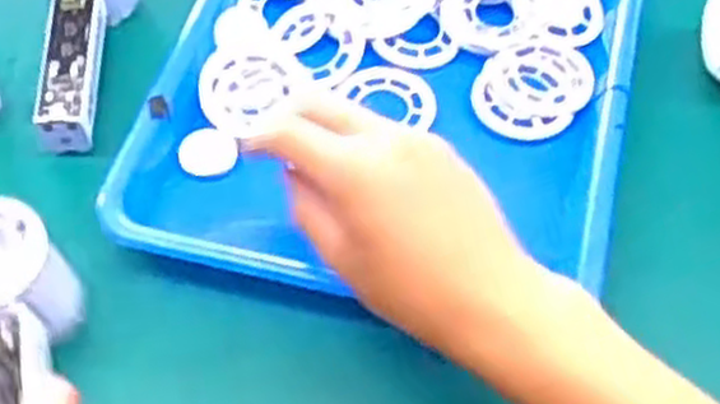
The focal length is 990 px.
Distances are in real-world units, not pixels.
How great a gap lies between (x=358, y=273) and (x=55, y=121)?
0.211m

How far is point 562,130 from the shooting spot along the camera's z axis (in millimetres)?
546

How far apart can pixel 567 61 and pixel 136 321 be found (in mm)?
278

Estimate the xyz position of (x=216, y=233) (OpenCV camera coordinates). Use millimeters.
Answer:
(-76, 17, 522)

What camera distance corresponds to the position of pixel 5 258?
0.446m

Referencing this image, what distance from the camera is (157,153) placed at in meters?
0.536

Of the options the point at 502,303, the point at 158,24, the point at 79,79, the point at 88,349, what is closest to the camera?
the point at 502,303

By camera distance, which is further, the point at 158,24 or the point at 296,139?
the point at 158,24

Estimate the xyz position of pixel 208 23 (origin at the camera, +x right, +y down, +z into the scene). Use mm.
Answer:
(-89, -104, 580)

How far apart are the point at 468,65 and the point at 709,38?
13.8 cm

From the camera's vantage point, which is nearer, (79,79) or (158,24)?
(79,79)

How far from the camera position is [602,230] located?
48.7 cm

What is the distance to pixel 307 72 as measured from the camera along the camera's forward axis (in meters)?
0.565

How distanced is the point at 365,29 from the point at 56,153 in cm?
18.9

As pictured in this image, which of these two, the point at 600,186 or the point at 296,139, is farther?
the point at 600,186

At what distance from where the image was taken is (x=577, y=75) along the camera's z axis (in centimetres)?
56.1

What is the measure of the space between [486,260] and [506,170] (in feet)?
0.485

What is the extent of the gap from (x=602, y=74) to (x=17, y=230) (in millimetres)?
324

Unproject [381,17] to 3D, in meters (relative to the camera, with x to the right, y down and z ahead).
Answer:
(0.013, -0.109, 0.586)

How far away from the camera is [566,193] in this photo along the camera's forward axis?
21.04 inches

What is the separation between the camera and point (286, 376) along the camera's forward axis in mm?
482

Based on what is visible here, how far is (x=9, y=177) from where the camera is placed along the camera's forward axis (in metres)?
0.549

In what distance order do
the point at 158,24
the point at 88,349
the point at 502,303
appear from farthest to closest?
the point at 158,24 > the point at 88,349 > the point at 502,303
